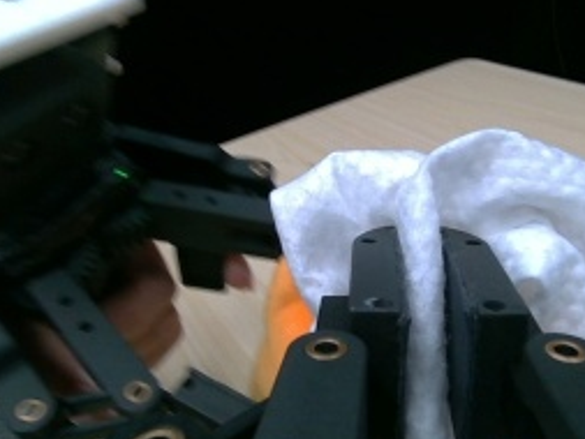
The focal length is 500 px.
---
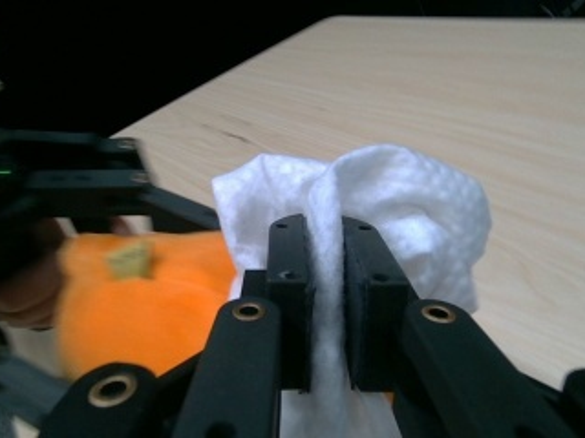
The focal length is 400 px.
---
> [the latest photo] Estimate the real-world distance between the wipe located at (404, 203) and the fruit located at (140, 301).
7.7 cm
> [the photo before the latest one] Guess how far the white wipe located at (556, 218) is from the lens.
9.8 cm
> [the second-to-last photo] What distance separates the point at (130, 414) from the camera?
12.4 cm
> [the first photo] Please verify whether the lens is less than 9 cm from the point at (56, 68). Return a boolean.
false
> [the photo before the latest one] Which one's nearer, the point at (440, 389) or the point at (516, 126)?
the point at (440, 389)
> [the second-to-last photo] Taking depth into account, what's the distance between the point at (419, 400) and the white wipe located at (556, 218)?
4.9 cm
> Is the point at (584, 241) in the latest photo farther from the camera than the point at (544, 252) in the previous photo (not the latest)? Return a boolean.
true
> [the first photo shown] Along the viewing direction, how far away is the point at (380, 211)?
10.7 cm
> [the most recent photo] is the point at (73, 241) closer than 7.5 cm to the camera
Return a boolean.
false
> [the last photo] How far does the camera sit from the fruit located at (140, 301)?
11.0 cm
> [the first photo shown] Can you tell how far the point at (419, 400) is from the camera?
7.9 cm
